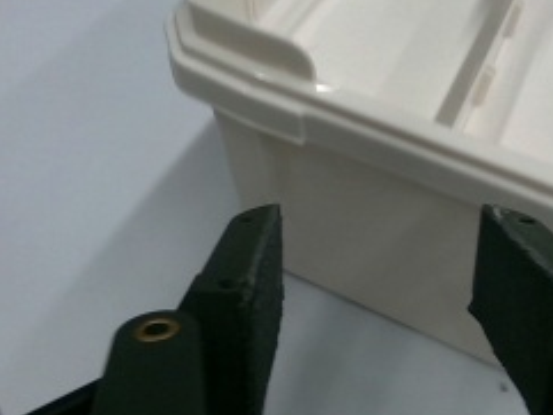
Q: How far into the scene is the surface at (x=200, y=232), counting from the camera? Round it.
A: ~26cm
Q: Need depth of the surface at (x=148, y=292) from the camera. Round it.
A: ~25cm
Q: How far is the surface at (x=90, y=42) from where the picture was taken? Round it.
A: ~35cm
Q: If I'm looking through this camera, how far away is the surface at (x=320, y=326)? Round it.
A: ~23cm
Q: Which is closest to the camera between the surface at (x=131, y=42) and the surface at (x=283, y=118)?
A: the surface at (x=283, y=118)
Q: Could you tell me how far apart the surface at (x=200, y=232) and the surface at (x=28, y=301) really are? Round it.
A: ~8cm
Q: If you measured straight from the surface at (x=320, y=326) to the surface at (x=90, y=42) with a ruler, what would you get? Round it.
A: ~25cm
